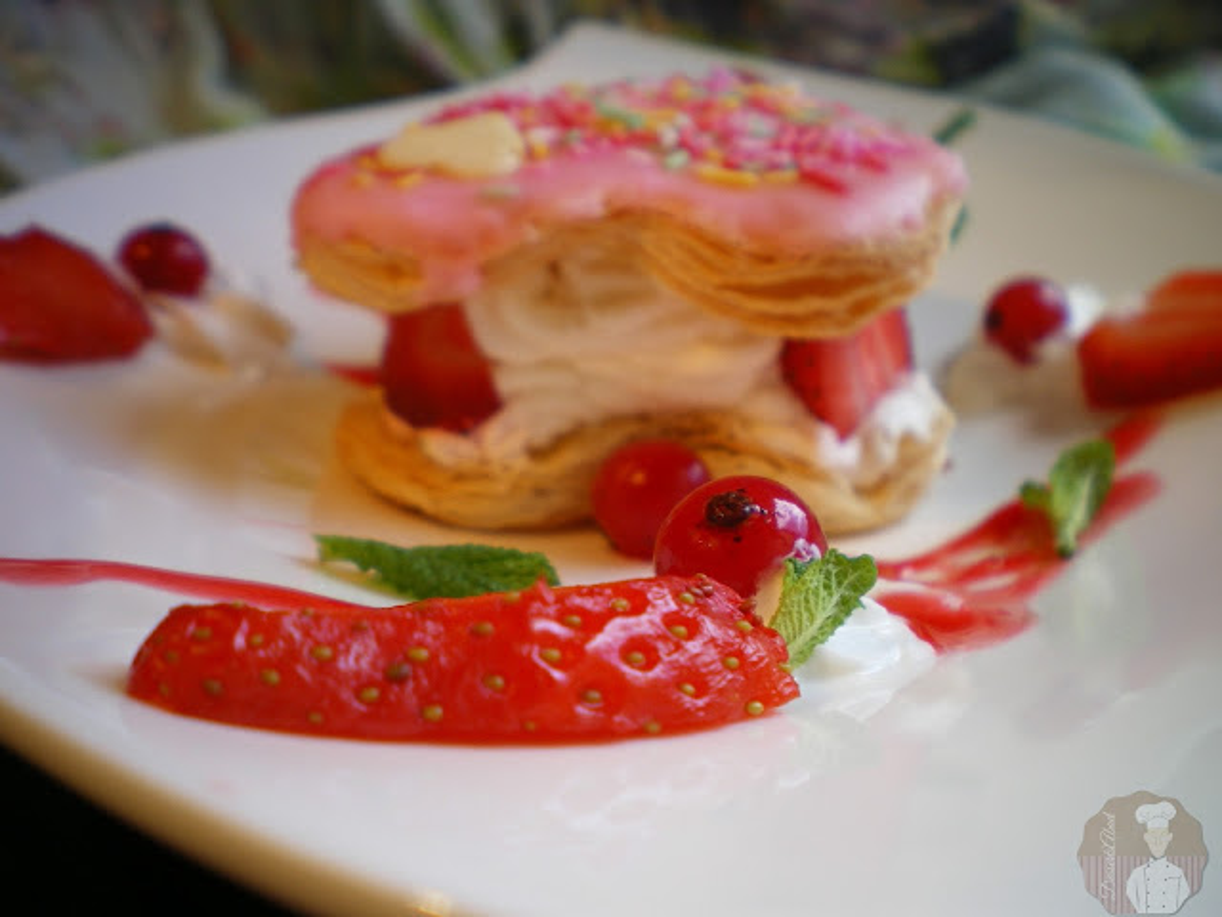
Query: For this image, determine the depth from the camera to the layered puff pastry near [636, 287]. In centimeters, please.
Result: 17.4 centimeters
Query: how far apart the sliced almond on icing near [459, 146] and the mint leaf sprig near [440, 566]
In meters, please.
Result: 0.043 meters
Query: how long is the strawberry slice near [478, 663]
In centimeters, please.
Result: 4.3 centimeters
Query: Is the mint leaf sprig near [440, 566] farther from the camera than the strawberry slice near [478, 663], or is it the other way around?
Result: the mint leaf sprig
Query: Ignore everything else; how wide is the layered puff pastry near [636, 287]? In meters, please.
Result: 0.053 meters
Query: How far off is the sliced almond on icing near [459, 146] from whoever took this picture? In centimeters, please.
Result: 17.6 centimeters
